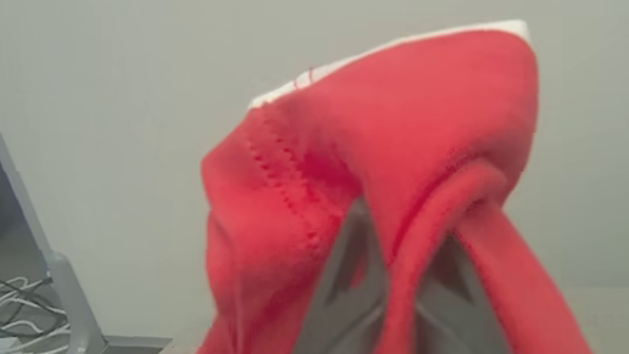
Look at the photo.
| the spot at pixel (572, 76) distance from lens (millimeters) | 592 |
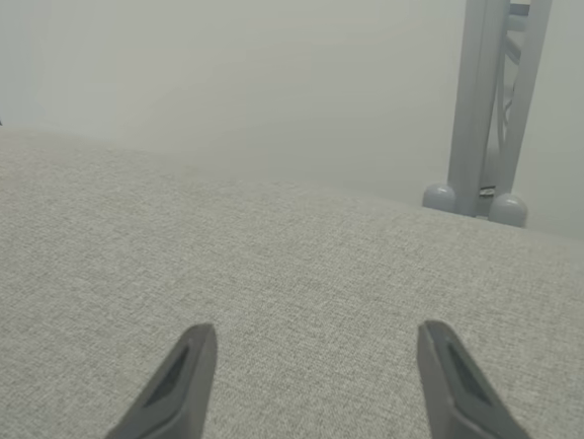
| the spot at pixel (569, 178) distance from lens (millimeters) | 506 |
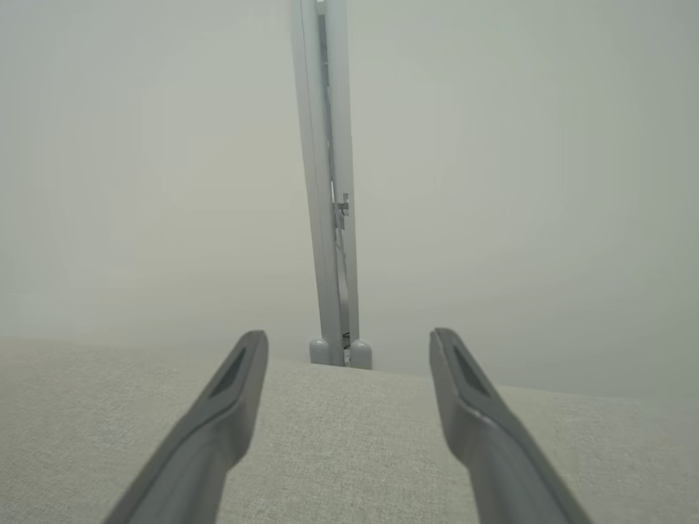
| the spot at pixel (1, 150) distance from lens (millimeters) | 793 |
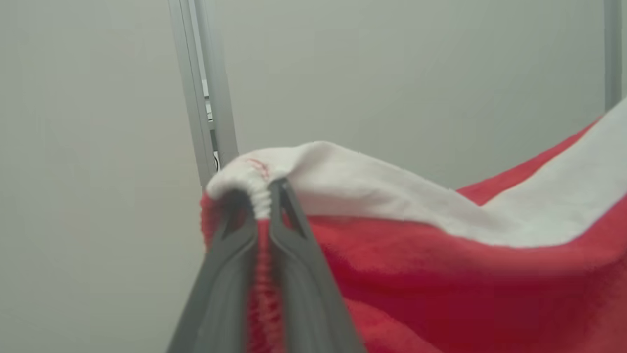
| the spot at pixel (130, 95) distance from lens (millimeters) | 500 |
